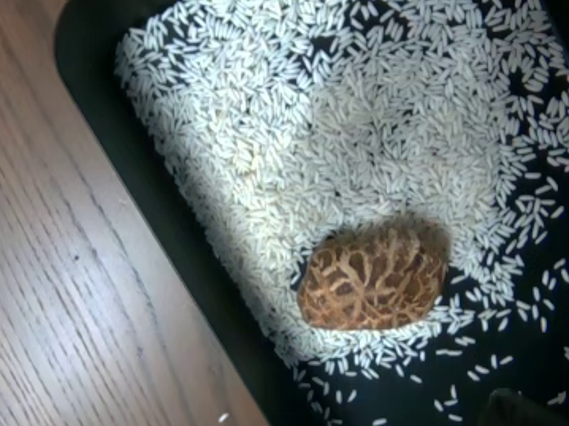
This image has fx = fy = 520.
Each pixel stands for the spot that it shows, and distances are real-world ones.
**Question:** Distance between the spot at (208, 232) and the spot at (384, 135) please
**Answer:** 87 mm

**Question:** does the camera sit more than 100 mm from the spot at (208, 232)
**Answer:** yes

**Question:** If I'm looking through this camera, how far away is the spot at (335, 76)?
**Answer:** 221 mm

